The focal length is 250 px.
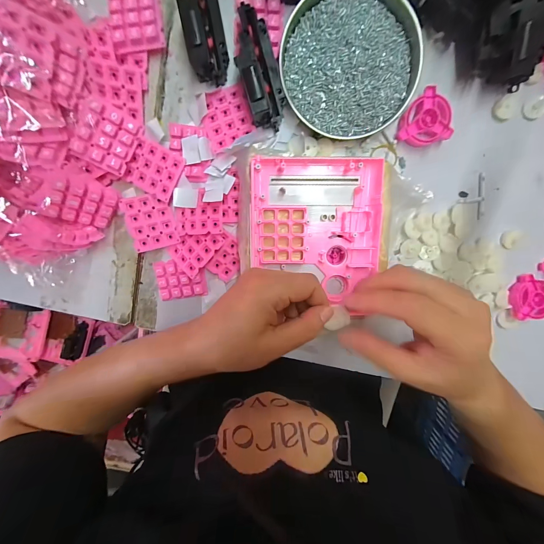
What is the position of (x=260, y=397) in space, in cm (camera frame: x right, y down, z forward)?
(-1.2, 12.8, 25.4)

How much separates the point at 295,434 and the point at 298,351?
9.7cm

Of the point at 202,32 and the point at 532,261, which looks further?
the point at 532,261

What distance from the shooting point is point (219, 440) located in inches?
7.82

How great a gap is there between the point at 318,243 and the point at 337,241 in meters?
0.02

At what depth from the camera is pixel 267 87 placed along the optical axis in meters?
0.24

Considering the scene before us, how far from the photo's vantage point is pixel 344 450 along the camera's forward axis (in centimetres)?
21.2

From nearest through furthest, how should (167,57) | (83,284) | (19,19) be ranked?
(19,19) < (167,57) < (83,284)

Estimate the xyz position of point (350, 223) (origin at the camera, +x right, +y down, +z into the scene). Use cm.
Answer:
(8.4, -5.2, 26.7)

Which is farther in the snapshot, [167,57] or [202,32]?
[167,57]

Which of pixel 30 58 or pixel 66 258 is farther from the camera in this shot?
pixel 66 258

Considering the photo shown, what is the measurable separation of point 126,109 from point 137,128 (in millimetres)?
19

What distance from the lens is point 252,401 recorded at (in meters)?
0.25

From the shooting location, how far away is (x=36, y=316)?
2.092 feet

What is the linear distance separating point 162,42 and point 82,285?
0.908 ft

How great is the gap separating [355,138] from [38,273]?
0.35 m

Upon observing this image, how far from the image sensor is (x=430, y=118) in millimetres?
262

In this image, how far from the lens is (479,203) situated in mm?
291

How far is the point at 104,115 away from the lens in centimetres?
24.0

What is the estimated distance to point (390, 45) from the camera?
9.76 inches

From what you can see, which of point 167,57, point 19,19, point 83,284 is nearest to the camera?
point 19,19

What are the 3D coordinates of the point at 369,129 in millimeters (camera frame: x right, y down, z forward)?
(103, -151, 263)

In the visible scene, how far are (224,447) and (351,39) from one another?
15.45 inches
